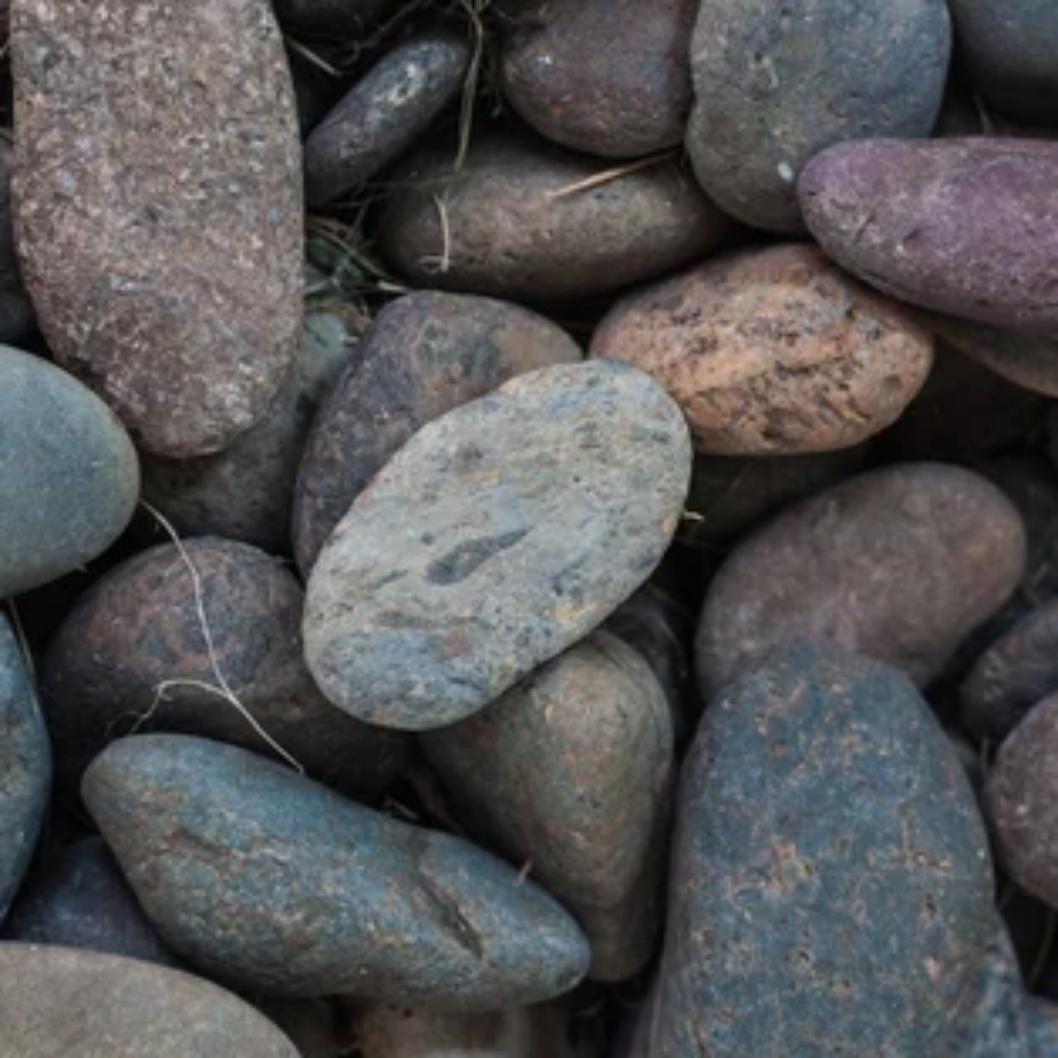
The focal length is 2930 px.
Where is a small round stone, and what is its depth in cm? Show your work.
Position in the image: (773, 352)
Edges: (598, 325), (924, 375)
Apparent size = sqrt((924 - 598)**2 + (375 - 325)**2) = 330 px
Actual size ~ 5.5 cm
Distance from the camera = focal length * actual size / apparent size = 2930 * 5.5 / 330 = 48.8 cm
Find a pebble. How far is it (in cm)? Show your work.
Position in the image: (321, 884)
Edges: (85, 796), (577, 982)
Apparent size = sqrt((577 - 85)**2 + (982 - 796)**2) = 526 px
Actual size ~ 8.2 cm
Distance from the camera = focal length * actual size / apparent size = 2930 * 8.2 / 526 = 45.7 cm
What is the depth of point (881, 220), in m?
0.476
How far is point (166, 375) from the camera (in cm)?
47.6
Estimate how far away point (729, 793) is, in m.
0.474
